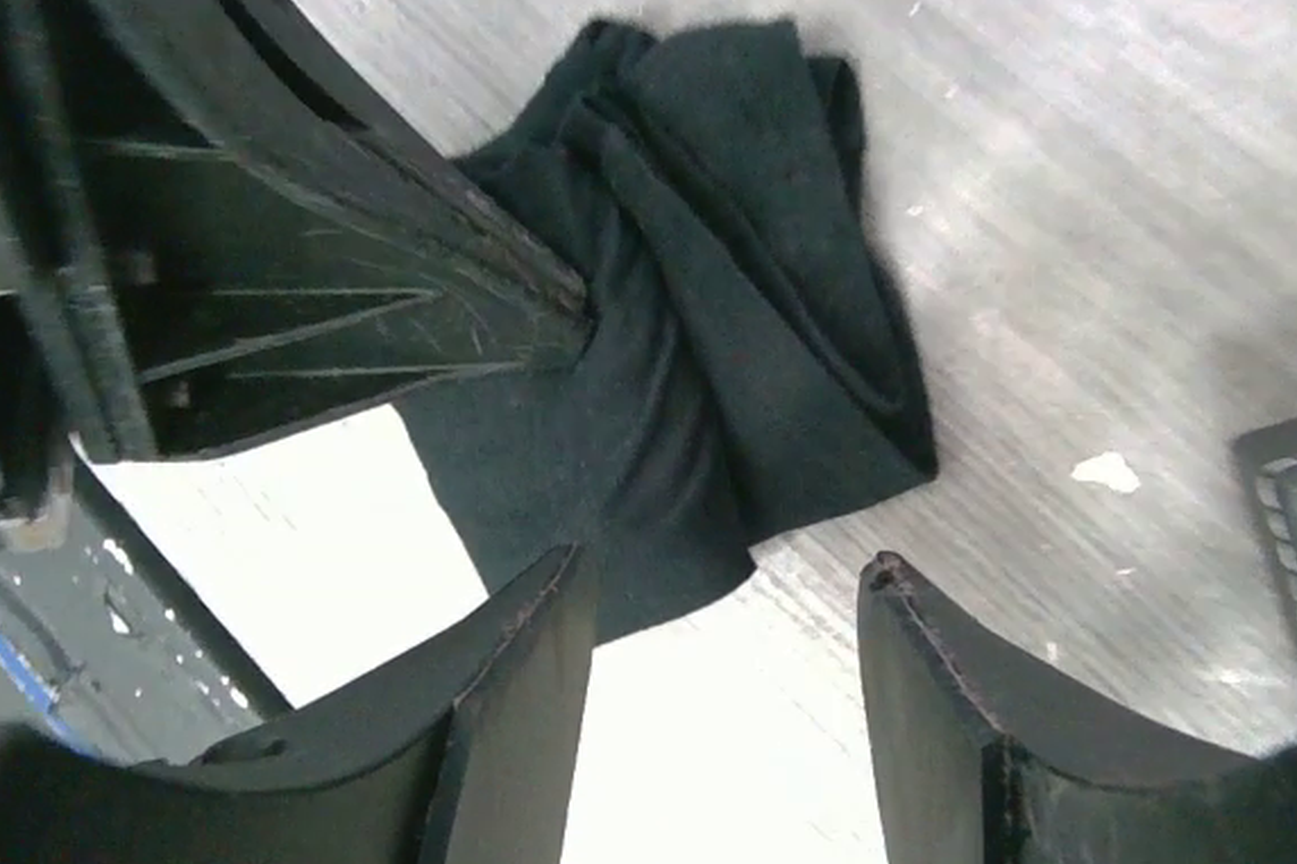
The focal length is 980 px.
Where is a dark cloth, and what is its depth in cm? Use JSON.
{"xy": [733, 418], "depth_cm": 19.7}
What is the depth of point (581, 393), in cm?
19.7
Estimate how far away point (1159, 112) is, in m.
0.179
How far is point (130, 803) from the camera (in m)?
0.042
